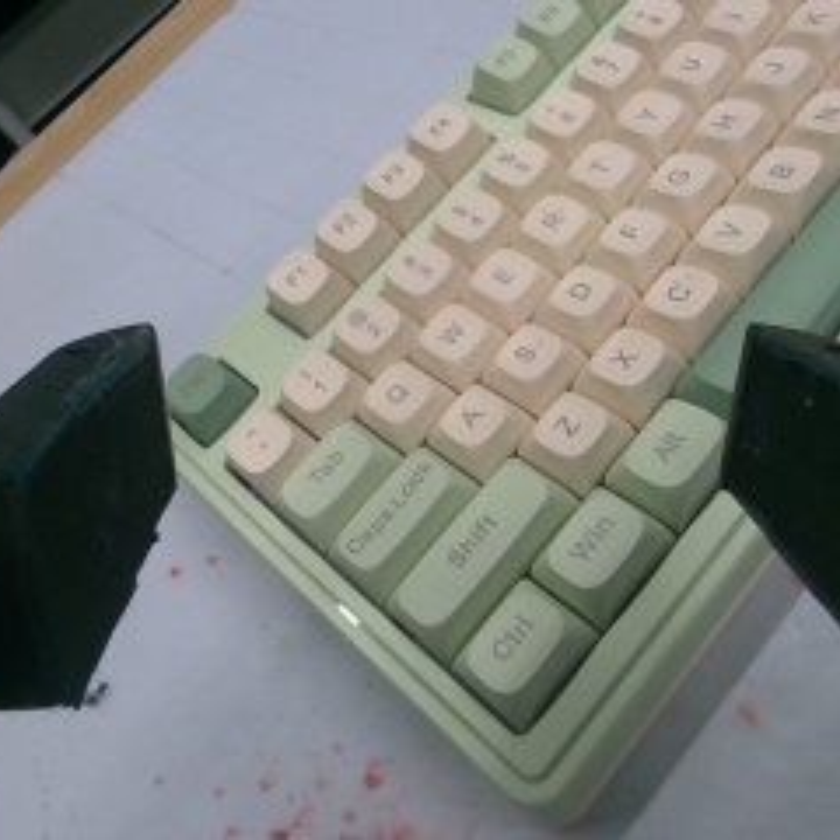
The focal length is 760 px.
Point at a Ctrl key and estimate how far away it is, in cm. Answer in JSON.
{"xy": [526, 652], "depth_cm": 13.4}
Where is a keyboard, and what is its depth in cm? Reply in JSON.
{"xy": [701, 166], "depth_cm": 17.3}
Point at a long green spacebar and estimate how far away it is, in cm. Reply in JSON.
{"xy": [810, 295], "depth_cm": 15.0}
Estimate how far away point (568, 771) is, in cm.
13.0
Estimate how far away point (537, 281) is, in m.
0.175
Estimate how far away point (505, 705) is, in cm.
13.3
